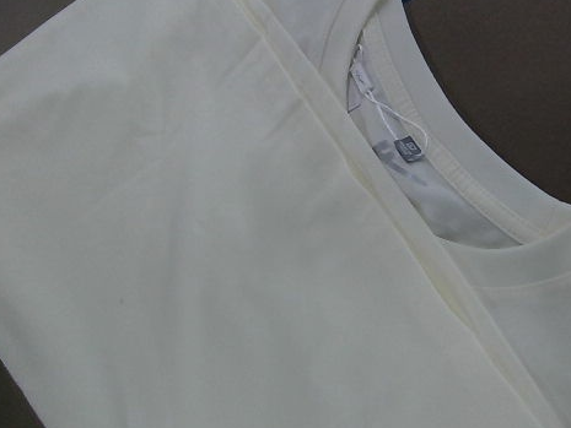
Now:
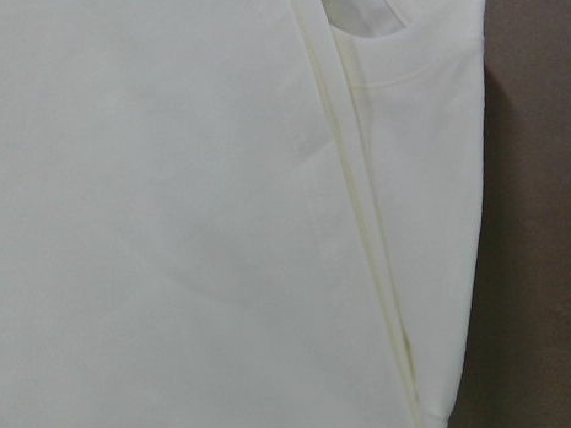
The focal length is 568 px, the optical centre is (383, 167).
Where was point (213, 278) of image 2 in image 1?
[226, 376]
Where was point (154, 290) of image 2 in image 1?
[181, 372]
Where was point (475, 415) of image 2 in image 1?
out of view
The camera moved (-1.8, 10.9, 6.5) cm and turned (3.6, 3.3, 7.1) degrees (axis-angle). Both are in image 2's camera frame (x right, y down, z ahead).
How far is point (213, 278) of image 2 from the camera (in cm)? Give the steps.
In image 1: (226, 376)
Lens distortion: small
With the camera's turn undone = (226, 376) rotated by (-3.6, -3.3, -7.1) degrees = (216, 442)
Disparity in y = 442 - 278 = 164 px
Pixels from centre = 442 - 167 = 275 px
Depth = (focal length * move down - pixels from centre * move ahead) / disparity = (568 * 10.9 - 275 * 6.5) / 164 = (6191.2 - 1787.5) / 164 = 4403.7 / 164 = 26.9 cm
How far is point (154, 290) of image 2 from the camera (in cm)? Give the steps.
In image 1: (181, 372)
Lens distortion: small
With the camera's turn undone = (181, 372) rotated by (-3.6, -3.3, -7.1) degrees = (168, 445)
Disparity in y = 445 - 290 = 155 px
Pixels from centre = 445 - 167 = 278 px
Depth = (focal length * move down - pixels from centre * move ahead) / disparity = (568 * 10.9 - 278 * 6.5) / 155 = (6191.2 - 1807) / 155 = 4384.2 / 155 = 28.3 cm
